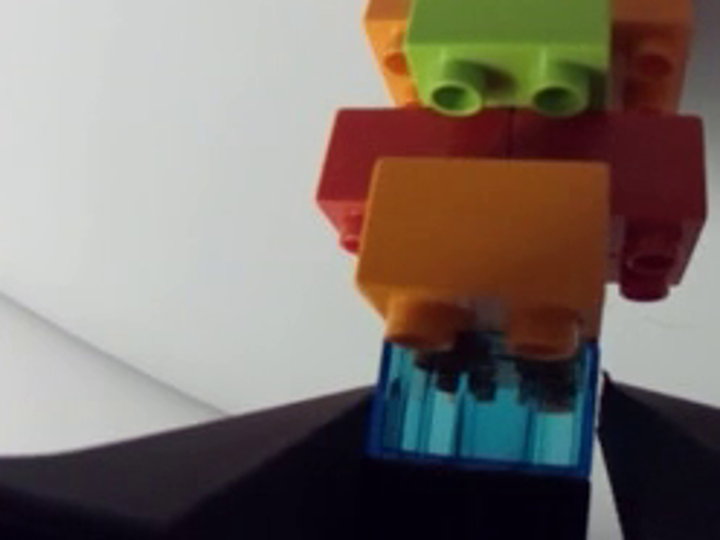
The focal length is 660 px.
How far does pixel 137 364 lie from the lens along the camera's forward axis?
2.278 feet

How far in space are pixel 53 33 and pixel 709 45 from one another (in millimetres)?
224

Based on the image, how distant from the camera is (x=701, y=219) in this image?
7.8cm

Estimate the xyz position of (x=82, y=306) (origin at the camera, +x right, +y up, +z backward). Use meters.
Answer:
(-0.259, -0.036, -0.574)

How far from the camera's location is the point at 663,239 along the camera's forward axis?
0.269 ft

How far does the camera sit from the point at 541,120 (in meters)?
0.09

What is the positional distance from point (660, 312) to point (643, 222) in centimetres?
16.2

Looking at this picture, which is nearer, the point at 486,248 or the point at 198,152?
the point at 486,248

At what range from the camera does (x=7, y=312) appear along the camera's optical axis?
0.75 meters

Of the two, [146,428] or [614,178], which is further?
[146,428]

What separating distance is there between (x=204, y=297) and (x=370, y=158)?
323 mm

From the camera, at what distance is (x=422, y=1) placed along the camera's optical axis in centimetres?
8.2

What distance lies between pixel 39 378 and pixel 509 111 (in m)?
0.78

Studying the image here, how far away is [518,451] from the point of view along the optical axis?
8.1 cm

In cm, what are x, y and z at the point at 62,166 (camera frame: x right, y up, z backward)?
(-16.1, 5.1, -32.4)

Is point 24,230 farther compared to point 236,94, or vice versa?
point 24,230

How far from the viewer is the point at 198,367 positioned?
575 mm

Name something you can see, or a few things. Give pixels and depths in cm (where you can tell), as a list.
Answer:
- red brick (666,187): 8.0 cm
- green brick (521,33): 7.6 cm
- orange brick (477,236): 7.2 cm
- clear blue brick (486,390)
